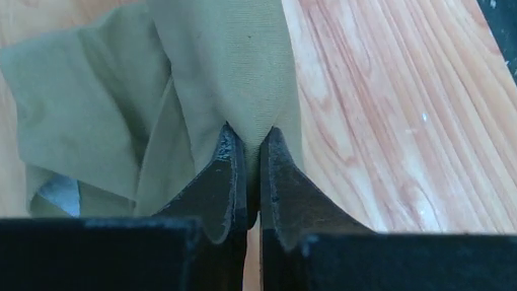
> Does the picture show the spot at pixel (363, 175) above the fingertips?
No.
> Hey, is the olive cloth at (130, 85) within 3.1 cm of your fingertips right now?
No.
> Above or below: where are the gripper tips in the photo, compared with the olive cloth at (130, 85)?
Below.
